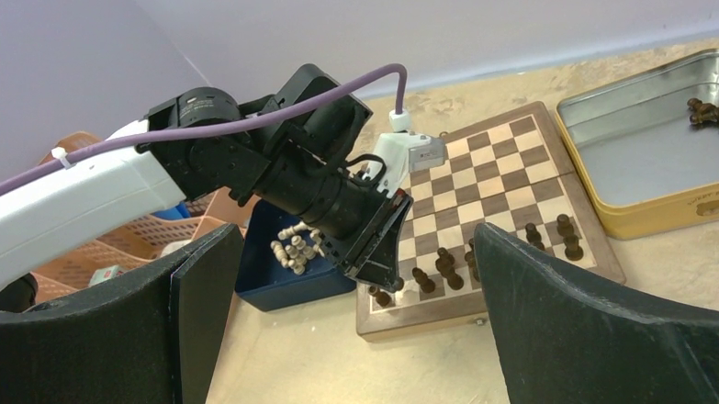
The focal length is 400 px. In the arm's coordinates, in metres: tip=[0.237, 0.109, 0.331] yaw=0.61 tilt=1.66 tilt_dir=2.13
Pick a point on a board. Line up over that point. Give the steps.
Board: at (506, 183)
Spot straight below the gripper: below the image
Gap right in the image ~ 0.048 m
Gap up in the image ~ 0.263 m
Image right, in the arm's axes = (cos(yaw), sin(yaw)) = (cos(0.61), sin(0.61)) = (0.820, 0.573)
Image up, in the arm's axes = (-sin(yaw), cos(yaw)) = (-0.573, 0.820)
Move = gap right * image right + gap up * image up = 0.048 * (0.820, 0.573) + 0.263 * (-0.573, 0.820) = (-0.111, 0.243) m
Goal = tip + move = (0.237, 0.109) + (-0.111, 0.243) = (0.126, 0.352) m
Distance to move = sqrt((-0.111)**2 + 0.243**2) = 0.267 m
Lined up before moving (within 0.02 m)? 0.267 >= 0.02, so no
